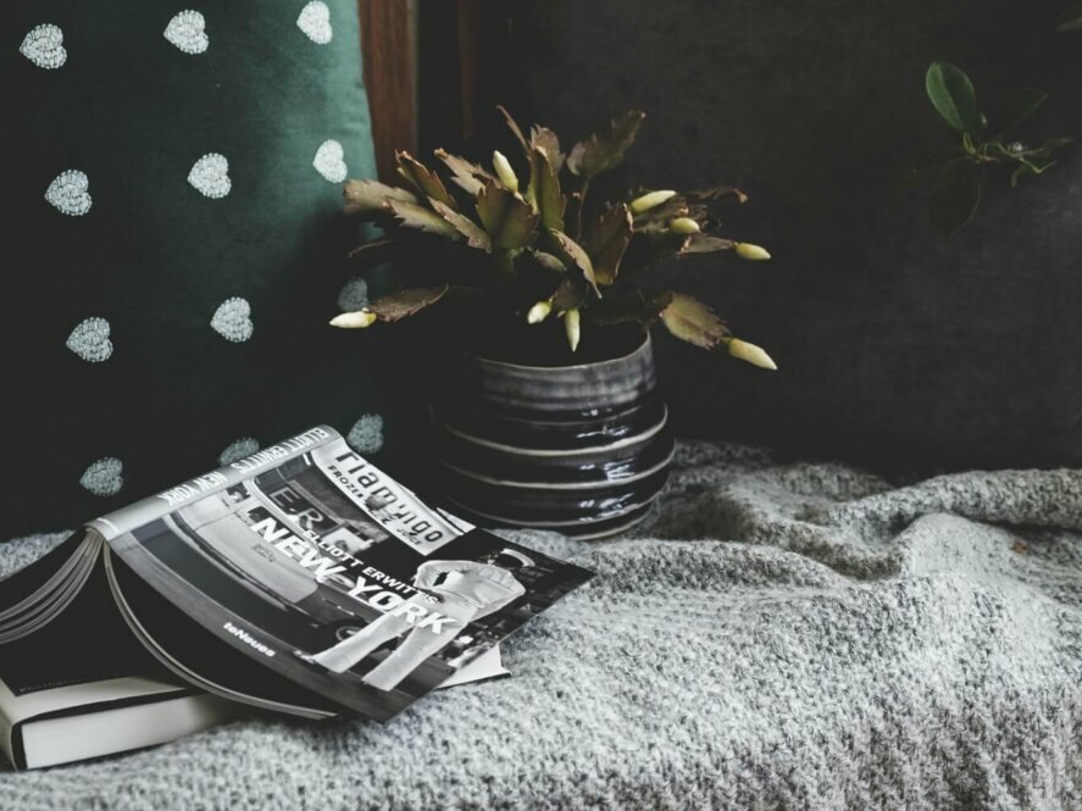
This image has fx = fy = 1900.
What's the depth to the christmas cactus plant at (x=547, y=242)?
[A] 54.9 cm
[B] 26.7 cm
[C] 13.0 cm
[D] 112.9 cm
D

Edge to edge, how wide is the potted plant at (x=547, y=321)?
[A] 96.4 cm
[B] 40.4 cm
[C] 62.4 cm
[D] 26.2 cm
D

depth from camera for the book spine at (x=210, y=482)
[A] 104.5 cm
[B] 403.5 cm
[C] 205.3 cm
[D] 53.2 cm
A

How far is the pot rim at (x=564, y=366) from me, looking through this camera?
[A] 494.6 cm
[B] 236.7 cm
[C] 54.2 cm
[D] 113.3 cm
D

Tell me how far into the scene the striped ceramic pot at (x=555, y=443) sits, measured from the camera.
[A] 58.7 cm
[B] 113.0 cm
B

